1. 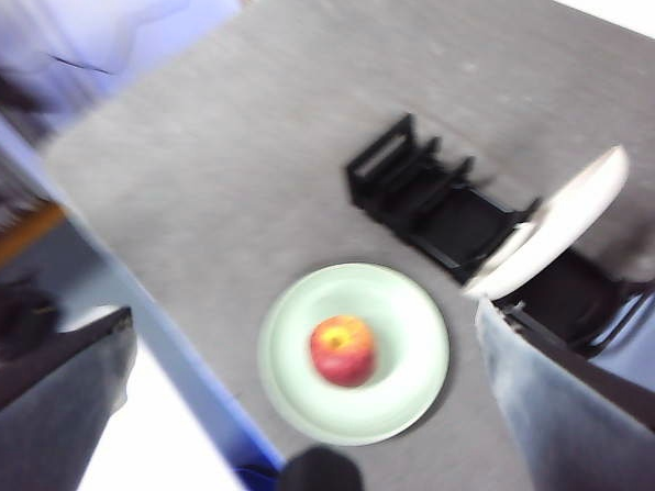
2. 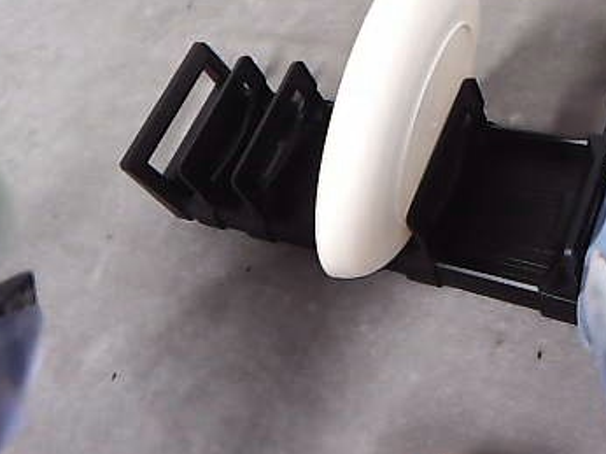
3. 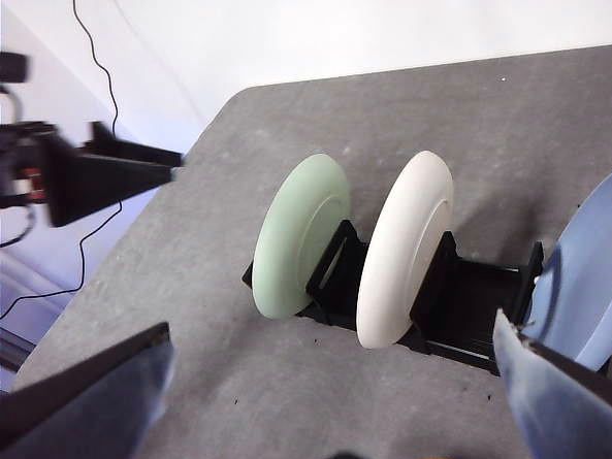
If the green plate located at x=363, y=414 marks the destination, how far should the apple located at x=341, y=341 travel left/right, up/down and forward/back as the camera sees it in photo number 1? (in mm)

23 millimeters to the right / 77 millimeters down / 7 millimeters forward

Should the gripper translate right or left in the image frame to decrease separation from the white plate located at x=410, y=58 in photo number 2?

Right

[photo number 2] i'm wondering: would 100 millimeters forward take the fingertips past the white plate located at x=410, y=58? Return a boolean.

False

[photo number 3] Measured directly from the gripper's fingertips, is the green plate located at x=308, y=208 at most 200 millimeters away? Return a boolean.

False

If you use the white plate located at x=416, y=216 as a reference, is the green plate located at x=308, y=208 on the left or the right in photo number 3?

Left

